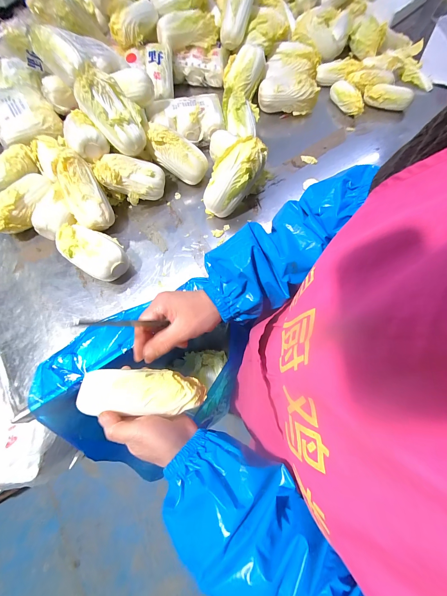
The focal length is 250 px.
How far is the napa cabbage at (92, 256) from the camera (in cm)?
50.5
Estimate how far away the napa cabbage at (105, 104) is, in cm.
51.4
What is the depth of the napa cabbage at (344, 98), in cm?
68.4
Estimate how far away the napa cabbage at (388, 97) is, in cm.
68.6
